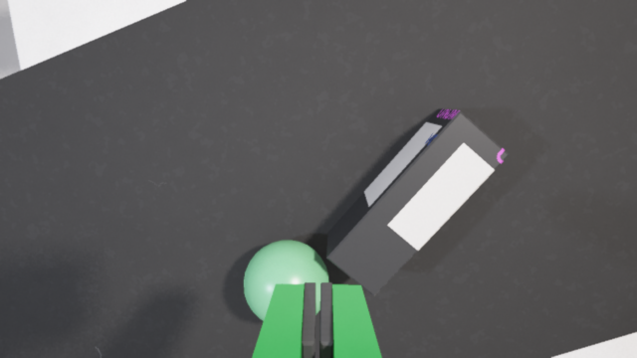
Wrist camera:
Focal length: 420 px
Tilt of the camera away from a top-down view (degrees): 11
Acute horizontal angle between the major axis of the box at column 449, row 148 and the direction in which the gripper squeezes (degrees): 51
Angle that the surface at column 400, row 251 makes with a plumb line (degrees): 90
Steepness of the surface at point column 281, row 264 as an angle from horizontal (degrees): 49
